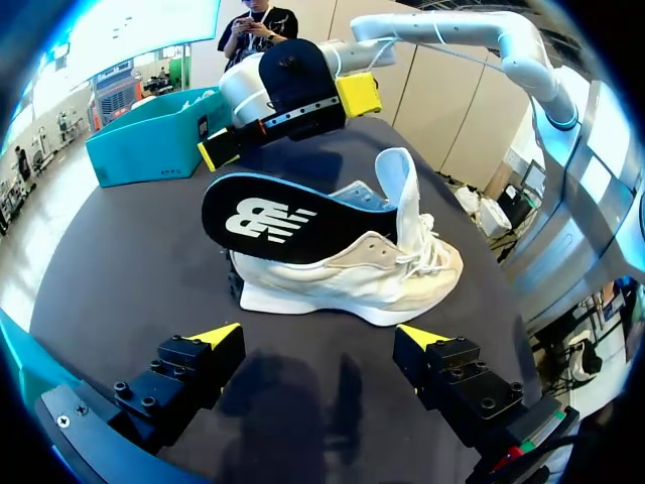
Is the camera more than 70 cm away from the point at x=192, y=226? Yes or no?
no
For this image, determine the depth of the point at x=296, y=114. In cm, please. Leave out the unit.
16.8
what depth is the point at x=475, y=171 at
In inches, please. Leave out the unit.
85.4
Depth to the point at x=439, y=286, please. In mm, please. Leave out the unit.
217
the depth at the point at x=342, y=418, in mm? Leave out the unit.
156
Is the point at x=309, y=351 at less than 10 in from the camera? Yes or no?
yes
